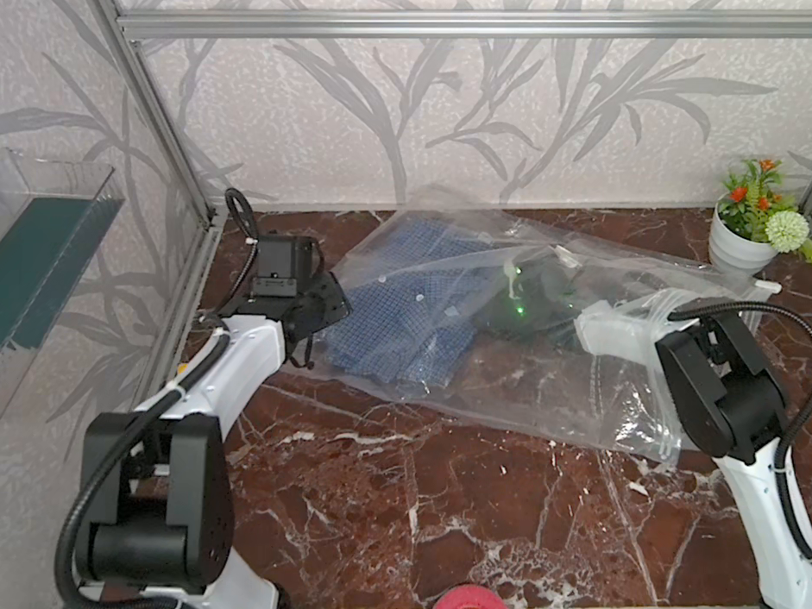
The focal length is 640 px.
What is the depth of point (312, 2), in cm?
95.1
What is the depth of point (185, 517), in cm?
45.6
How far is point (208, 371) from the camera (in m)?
0.544
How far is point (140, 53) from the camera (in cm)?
99.2
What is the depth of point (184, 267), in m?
1.207
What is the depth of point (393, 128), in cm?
113.6
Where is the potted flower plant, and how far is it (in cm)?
(752, 223), 103.1 cm
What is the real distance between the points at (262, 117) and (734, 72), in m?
0.805
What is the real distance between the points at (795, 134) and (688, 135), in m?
0.192
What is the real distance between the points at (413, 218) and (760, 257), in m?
0.615
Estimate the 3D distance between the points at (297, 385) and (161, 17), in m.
0.590
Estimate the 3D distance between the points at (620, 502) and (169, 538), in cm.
60.6
